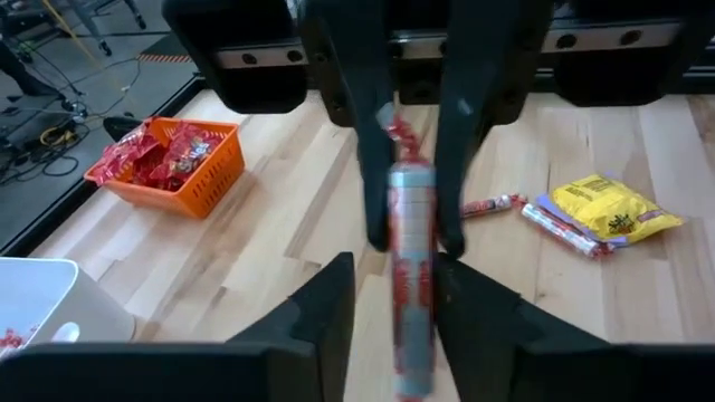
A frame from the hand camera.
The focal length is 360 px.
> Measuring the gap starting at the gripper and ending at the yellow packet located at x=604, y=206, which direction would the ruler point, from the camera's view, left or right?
right
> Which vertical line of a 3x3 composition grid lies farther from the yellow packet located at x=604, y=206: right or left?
left
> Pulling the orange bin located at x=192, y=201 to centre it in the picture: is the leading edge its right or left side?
right
